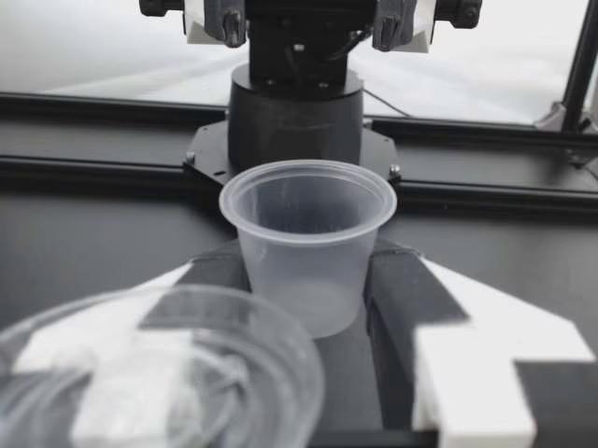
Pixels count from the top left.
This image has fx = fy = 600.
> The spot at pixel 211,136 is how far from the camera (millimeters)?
That's 594 mm.
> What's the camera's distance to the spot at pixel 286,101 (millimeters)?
I'd estimate 493 mm.
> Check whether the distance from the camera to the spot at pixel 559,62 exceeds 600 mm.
Yes.
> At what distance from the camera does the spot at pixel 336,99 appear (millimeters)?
I'd say 504 mm.
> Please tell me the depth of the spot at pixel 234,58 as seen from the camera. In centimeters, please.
Somewhere near 86.3 cm.
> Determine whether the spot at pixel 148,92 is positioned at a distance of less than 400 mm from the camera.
No.
